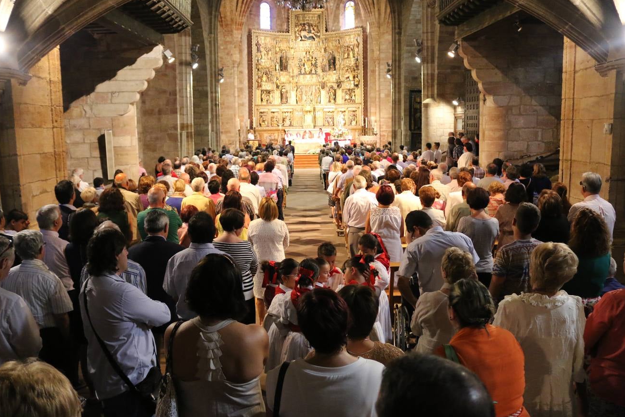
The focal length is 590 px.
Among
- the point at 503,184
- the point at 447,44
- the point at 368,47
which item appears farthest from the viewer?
the point at 368,47

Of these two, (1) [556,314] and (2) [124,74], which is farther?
(2) [124,74]

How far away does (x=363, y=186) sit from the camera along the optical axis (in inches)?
310

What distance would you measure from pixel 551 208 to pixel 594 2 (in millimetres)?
3502

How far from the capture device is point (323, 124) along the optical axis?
34.3 m

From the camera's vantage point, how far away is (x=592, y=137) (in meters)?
7.77

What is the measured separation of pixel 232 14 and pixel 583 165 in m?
25.4

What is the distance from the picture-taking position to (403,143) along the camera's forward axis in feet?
72.3

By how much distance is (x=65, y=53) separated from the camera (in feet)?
38.0

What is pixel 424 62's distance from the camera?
679 inches

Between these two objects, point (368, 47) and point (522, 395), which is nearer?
point (522, 395)

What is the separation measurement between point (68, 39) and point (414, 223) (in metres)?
9.30

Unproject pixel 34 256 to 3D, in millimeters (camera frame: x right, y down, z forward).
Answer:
(-1755, 304, 3721)

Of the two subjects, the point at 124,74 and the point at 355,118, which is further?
the point at 355,118

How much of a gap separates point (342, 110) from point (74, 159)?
76.4 feet

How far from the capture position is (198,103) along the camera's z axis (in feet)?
73.2

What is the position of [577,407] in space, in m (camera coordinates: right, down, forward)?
(1.50, 1.12, 3.36)

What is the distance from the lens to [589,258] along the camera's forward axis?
4.02 m

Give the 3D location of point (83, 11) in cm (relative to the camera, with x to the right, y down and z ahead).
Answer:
(-301, -259, 774)

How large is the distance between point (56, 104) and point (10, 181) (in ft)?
5.13

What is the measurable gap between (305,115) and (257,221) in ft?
95.0

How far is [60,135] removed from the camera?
26.3 feet

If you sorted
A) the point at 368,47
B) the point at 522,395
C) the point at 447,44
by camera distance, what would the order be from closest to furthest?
the point at 522,395
the point at 447,44
the point at 368,47
